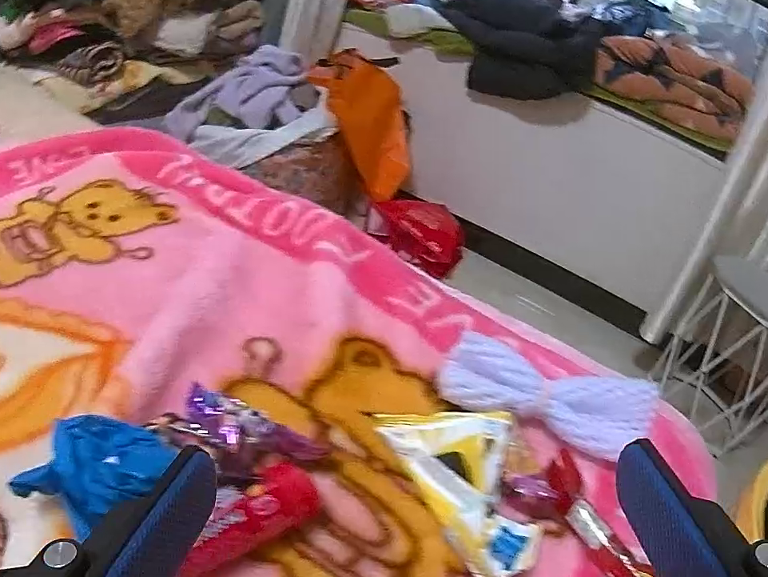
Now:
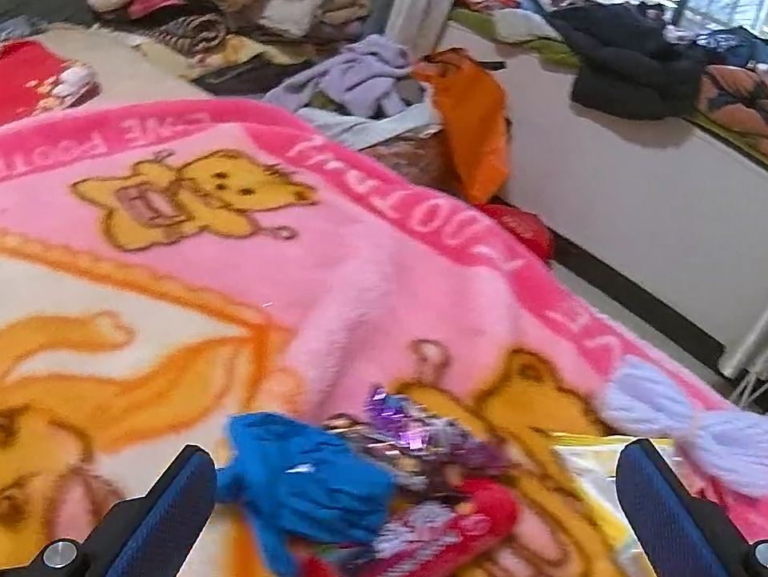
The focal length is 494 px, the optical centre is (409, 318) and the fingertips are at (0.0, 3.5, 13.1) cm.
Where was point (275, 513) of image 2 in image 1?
[84, 500]
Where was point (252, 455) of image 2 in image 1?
[65, 451]
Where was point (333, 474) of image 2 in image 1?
[129, 462]
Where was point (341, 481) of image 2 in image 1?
[133, 467]
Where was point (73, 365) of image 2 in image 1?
out of view
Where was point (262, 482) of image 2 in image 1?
[71, 473]
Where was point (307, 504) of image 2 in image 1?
[103, 488]
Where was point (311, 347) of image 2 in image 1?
[142, 356]
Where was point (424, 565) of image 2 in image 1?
[207, 542]
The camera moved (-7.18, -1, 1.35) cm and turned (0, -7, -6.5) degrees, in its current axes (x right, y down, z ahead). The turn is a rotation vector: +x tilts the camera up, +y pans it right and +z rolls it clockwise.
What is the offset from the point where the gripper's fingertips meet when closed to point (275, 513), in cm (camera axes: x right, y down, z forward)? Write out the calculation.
Match in image 1: (84, 500)
Lens distortion: too large to triangulate
Depth by eye ≈ 15.9 cm
Right of the camera ≈ -4.7 cm
Down from the camera ≈ 6.8 cm
From the fingertips = (right, down, depth) - fingertips = (-4.7, 6.8, 15.9) - (0.0, 3.5, 13.1) = (-4.7, 3.3, 2.8) cm
If I closed now, would that point be between the fingertips? no
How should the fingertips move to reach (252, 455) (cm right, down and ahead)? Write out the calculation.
Match in image 1: (65, 451)
Lens distortion: too large to triangulate
Depth by eye ≈ 16.6 cm
Right of the camera ≈ -5.7 cm
Down from the camera ≈ 4.9 cm
From the fingertips = (right, down, depth) - fingertips = (-5.7, 4.9, 16.6) - (0.0, 3.5, 13.1) = (-5.7, 1.4, 3.5) cm
If I closed now, would that point be between the fingertips? no
